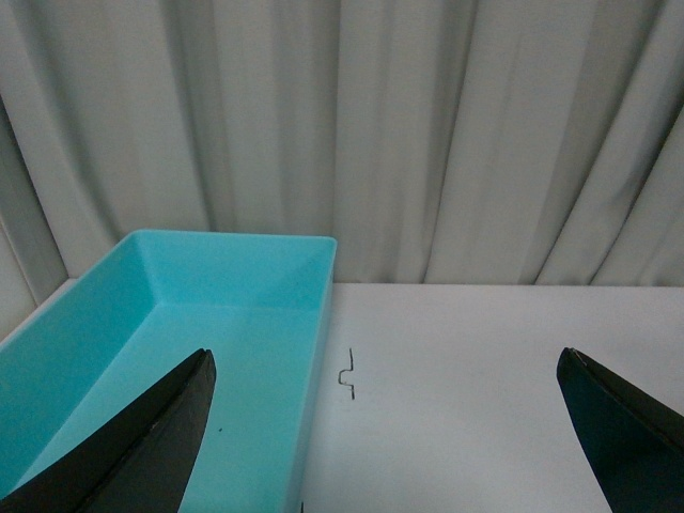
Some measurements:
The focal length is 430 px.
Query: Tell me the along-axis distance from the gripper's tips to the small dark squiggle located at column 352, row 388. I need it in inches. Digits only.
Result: 9.1
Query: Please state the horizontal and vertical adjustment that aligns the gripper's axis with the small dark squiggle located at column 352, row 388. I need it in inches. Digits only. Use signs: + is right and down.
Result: 0.1, 10.1
